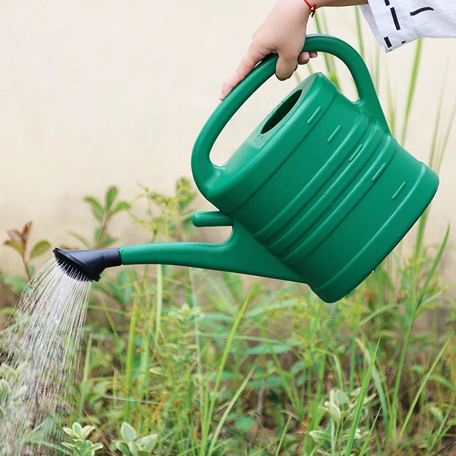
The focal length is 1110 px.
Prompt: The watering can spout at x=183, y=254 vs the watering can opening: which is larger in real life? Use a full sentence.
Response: The bigger of the two, the watering can opening or the watering can spout at x=183, y=254, is the watering can spout.

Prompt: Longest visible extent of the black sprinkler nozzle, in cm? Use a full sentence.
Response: Lengthwise, the black sprinkler nozzle comes in at around 8 cm.

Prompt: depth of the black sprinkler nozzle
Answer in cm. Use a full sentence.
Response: From the lens, the black sprinkler nozzle is about 148 cm away.

